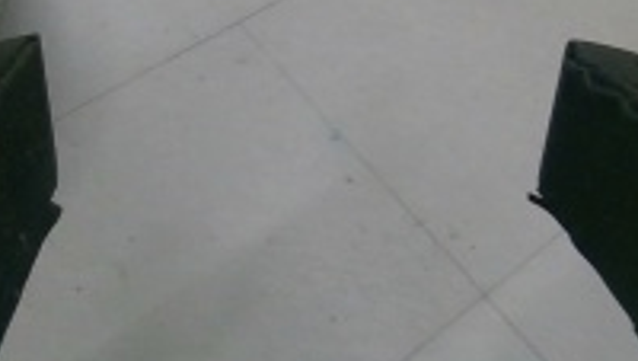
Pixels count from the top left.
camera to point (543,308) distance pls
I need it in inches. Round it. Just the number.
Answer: 6
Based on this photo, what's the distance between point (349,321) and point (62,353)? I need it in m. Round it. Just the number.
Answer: 0.06
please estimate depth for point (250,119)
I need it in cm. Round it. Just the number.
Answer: 17
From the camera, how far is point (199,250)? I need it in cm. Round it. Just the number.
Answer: 15
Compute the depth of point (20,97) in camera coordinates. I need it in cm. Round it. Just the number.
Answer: 9
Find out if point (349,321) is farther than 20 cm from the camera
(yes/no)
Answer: no
